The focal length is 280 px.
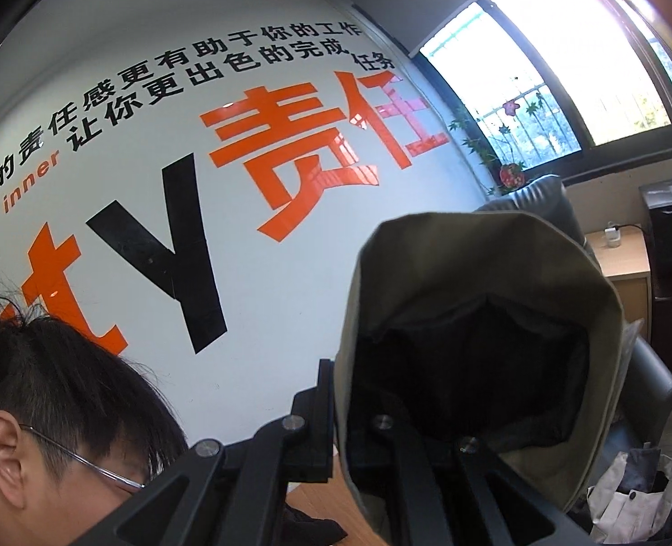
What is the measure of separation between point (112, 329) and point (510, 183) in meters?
1.803

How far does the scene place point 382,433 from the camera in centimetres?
7.2

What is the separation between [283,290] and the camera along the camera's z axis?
820 mm

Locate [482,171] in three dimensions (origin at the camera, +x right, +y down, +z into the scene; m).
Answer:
(0.845, -0.605, 1.381)

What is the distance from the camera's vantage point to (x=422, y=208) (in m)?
1.120

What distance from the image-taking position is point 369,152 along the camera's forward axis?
40.83 inches

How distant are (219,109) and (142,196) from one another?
0.401 metres

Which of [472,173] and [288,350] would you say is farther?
[472,173]

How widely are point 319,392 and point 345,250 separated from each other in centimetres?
84.3

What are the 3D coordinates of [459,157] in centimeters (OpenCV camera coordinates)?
(66.4, -63.8, 131.2)

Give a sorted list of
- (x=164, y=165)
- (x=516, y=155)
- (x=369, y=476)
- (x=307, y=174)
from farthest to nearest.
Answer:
1. (x=516, y=155)
2. (x=307, y=174)
3. (x=164, y=165)
4. (x=369, y=476)

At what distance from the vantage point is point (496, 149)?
4.309 ft

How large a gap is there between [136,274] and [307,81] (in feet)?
3.166

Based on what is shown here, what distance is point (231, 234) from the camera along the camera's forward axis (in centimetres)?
77.2

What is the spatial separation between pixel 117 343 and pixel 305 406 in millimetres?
789

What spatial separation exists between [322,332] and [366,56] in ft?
4.593

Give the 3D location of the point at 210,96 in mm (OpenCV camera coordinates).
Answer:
(-446, -647, 782)

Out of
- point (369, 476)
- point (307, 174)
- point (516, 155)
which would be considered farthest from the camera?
point (516, 155)

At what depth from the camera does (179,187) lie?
71.7 centimetres

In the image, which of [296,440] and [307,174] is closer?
[296,440]

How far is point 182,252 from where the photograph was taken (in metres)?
0.704

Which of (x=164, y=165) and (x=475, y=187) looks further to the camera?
(x=475, y=187)

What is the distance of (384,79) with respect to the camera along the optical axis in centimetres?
116.6
